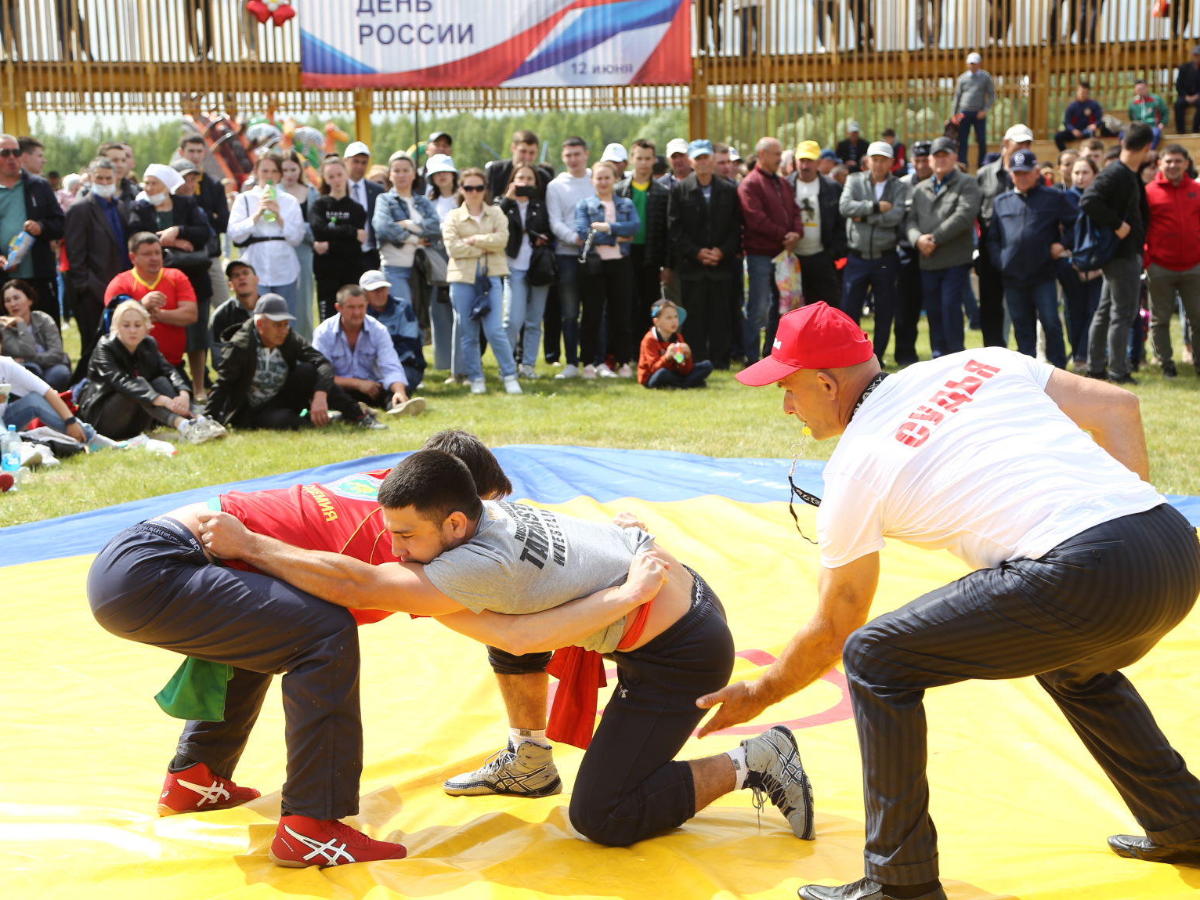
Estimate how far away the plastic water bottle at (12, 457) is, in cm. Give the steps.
Endpoints: (7, 426), (17, 489)
Actual span ≈ 37.3 cm
Apparent span = √((17 − 7)² + (489 − 426)²) = 64 px
Focal length ≈ 1340 px
Distance from the camera = focal length × actual span ÷ apparent span = 1340 × 37.3 ÷ 64 = 781.0 cm
